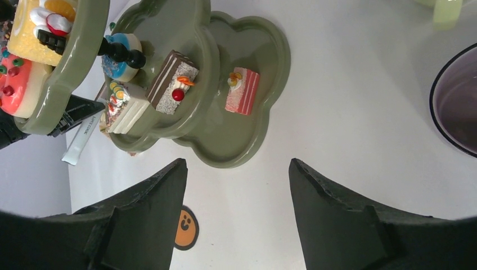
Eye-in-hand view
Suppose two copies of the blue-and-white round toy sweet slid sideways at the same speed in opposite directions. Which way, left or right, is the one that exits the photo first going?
left
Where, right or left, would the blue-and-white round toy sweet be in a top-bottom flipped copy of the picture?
left
